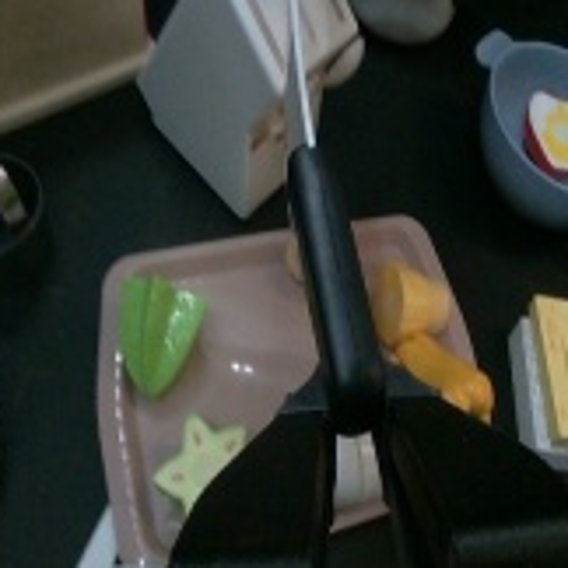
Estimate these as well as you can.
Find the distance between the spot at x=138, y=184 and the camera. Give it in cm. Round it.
That's 37 centimeters.
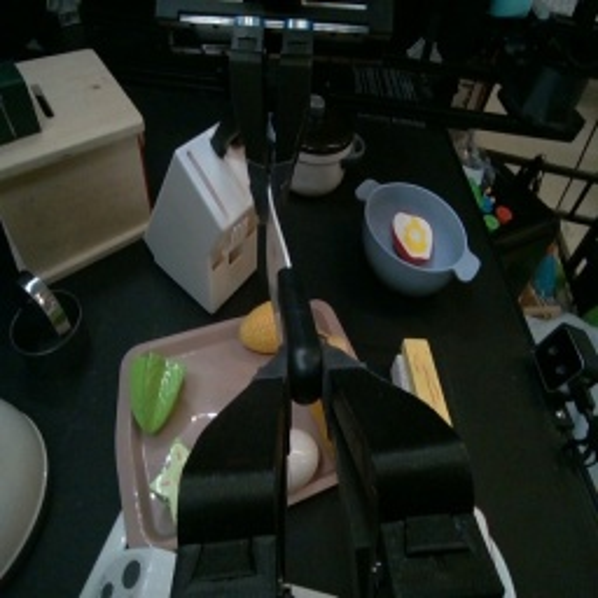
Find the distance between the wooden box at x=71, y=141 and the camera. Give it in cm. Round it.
That's 32 centimeters.
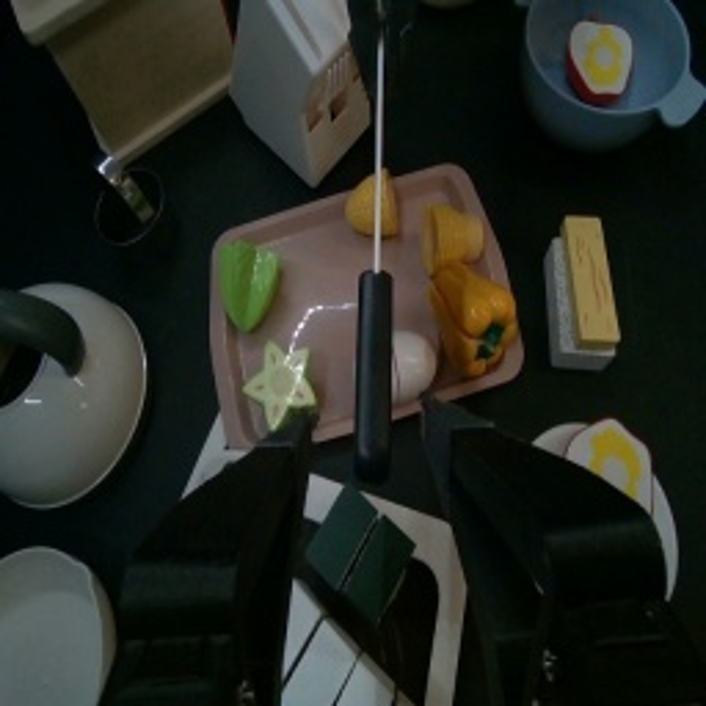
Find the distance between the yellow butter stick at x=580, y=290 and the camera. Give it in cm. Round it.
That's 27 centimeters.
